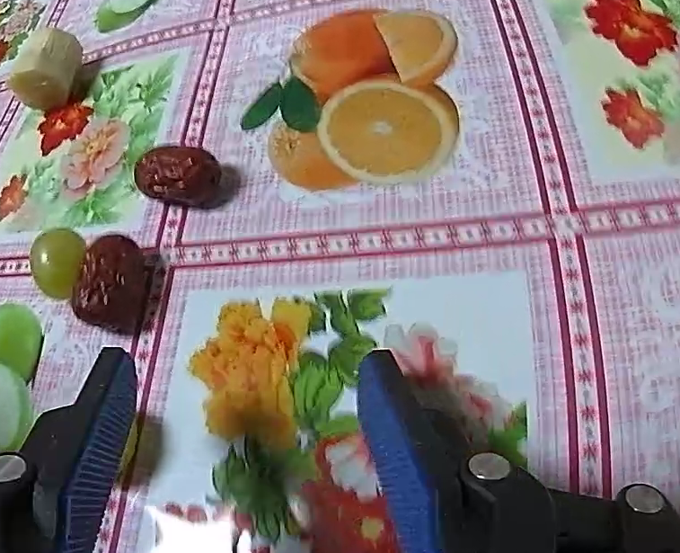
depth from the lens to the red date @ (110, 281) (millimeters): 156
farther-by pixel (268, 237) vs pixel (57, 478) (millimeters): 98
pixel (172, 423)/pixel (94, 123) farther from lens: pixel (94, 123)
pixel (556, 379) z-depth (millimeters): 128
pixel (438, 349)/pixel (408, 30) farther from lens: pixel (408, 30)
